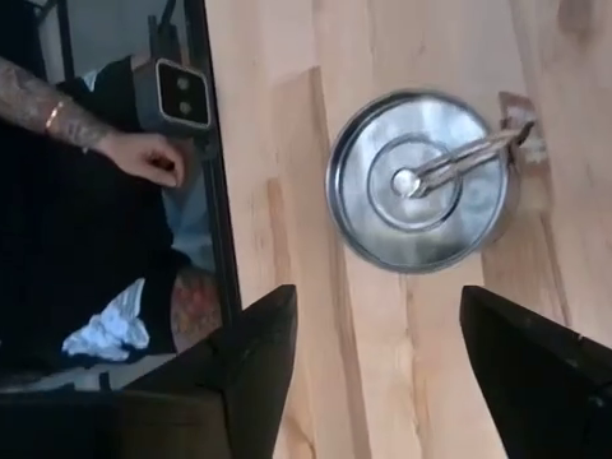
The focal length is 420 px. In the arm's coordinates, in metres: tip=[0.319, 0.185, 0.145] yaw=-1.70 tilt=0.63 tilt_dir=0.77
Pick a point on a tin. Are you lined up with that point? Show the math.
Tin: pixel (416, 180)
Spot straight below the gripper: (492, 265)
Gap right in the picture ≈ -0.013 m
Gap up in the picture ≈ 0.039 m
Picture right, in the arm's axes = (cos(yaw), sin(yaw)) = (cos(-1.70), sin(-1.70)) = (-0.129, -0.992)
Picture up, in the arm's axes = (-sin(yaw), cos(yaw)) = (0.992, -0.129)
Move = gap right × picture right + gap up × picture up = -0.013 × (-0.129, -0.992) + 0.039 × (0.992, -0.129) = (0.040, 0.008) m
Goal = tip + move = (0.319, 0.185) + (0.040, 0.008) = (0.359, 0.193) m
Distance to move = √(0.040² + 0.008²) = 0.041 m
Lined up (within 0.02 m)? 0.041 ≥ 0.02, so no
